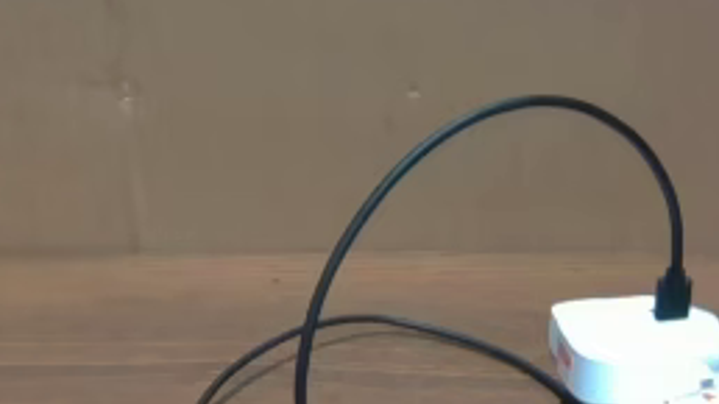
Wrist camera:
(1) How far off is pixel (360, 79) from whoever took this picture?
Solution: 60.1 cm
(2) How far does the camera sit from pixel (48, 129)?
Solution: 61.7 cm
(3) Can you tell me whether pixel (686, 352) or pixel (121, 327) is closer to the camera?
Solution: Pixel (686, 352)
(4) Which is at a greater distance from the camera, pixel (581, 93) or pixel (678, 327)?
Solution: Pixel (581, 93)
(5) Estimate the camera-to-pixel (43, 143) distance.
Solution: 62.1 cm
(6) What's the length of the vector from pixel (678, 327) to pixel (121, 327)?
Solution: 31.2 cm
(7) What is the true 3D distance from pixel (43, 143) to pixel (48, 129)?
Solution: 1.2 cm
